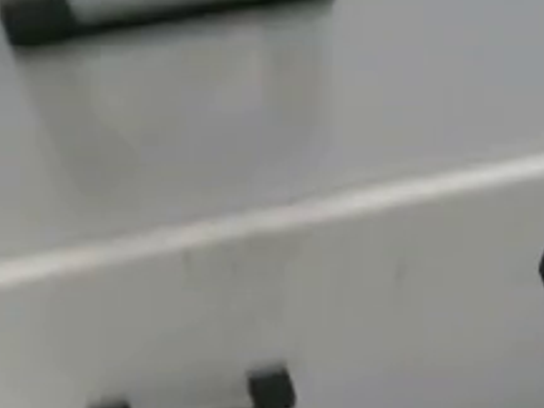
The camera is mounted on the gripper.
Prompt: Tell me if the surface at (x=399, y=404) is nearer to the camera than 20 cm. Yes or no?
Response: no

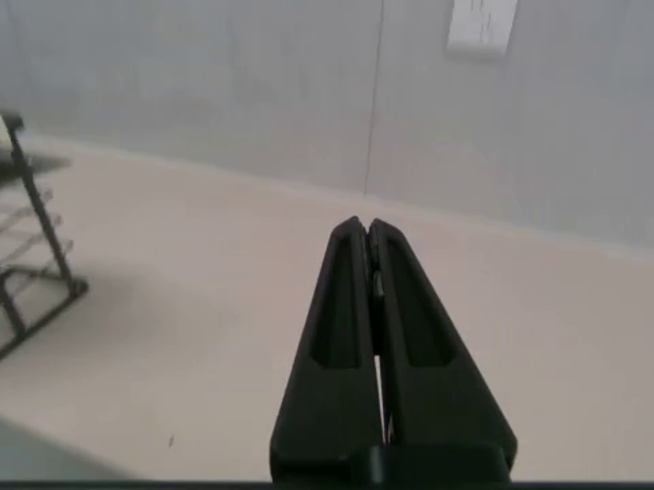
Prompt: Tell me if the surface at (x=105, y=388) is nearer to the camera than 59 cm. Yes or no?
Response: yes

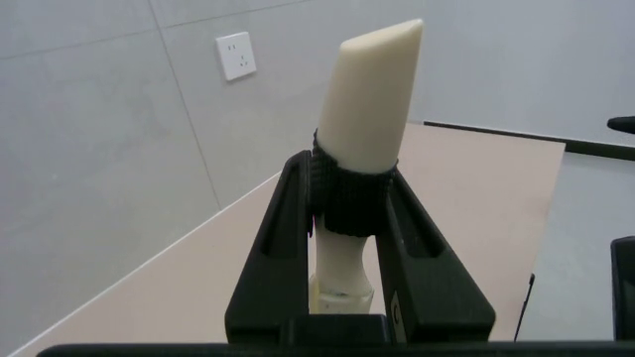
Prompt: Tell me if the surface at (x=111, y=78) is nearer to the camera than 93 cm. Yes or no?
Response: yes

